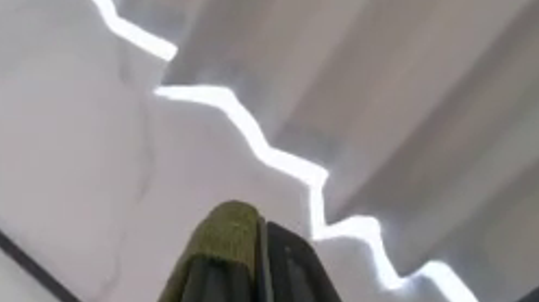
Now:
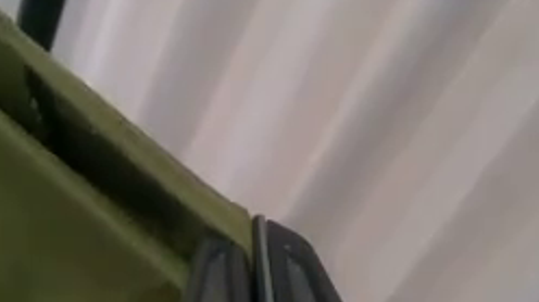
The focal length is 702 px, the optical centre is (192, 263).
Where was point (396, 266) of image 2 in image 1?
[345, 11]
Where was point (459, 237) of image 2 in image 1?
out of view
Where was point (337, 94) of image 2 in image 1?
out of view
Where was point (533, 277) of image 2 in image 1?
[492, 8]
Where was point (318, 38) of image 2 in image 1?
out of view
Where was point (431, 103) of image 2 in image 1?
out of view
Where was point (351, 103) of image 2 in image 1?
out of view
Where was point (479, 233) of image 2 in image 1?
out of view
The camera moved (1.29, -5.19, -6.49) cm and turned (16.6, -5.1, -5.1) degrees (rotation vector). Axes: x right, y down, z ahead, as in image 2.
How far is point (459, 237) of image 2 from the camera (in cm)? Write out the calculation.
Match in image 1: out of view, so can't triangulate
Estimated depth ≈ 120.2 cm
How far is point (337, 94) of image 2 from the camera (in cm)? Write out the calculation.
Match in image 1: out of view, so can't triangulate
Estimated depth ≈ 126.9 cm
